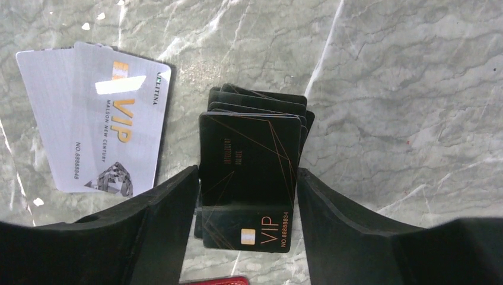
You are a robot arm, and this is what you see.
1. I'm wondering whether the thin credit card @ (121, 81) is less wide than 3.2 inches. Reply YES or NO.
YES
